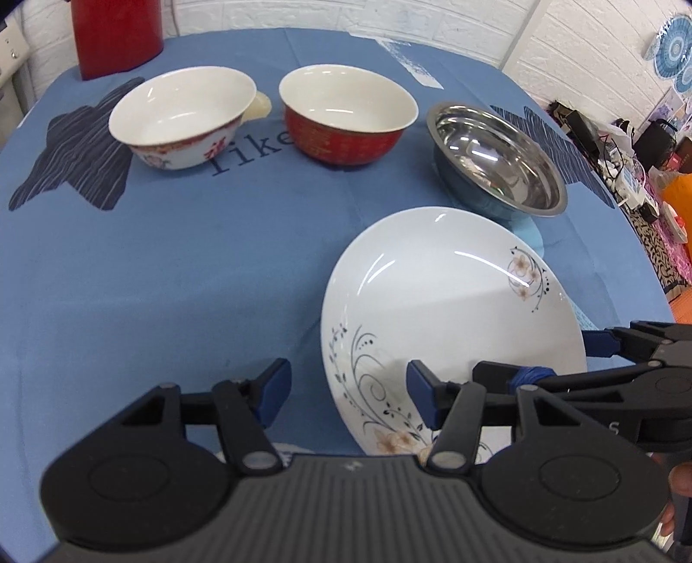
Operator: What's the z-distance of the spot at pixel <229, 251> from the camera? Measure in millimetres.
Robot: 191 mm.
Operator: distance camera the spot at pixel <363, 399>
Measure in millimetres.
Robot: 154 mm.
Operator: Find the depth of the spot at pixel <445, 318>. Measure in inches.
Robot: 7.9 in.
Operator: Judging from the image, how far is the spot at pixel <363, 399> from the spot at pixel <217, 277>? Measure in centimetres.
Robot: 11.0 cm.
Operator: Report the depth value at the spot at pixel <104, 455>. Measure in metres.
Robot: 0.048 m.
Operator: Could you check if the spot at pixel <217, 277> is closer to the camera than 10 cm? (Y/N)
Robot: N.
